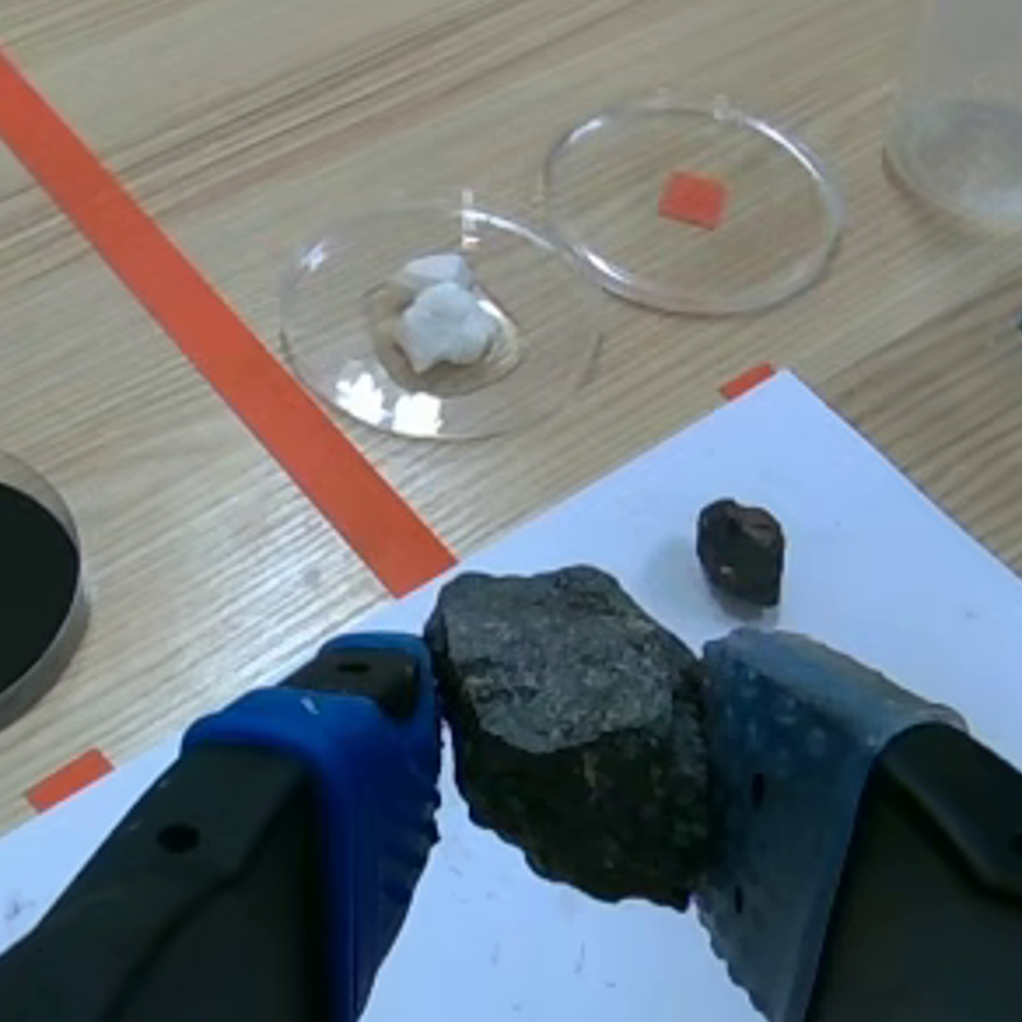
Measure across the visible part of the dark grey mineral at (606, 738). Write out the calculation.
Actual size ≈ 2.3 cm
Edges: (457, 753), (704, 729)
Size in pixels = √((704 − 457)² + (753 − 729)²) = 248 px
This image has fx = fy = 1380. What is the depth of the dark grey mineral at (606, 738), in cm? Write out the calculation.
Depth = focal length × actual size ÷ size in pixels = 1380 × 2.3 ÷ 248 = 12.8 cm
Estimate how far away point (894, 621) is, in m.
0.34
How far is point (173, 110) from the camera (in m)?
0.43
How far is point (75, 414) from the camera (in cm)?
36.5
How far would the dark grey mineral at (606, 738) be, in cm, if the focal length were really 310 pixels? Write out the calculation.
Depth = focal length × actual size ÷ size in pixels = 310 × 2.3 ÷ 248 = 2.9 cm
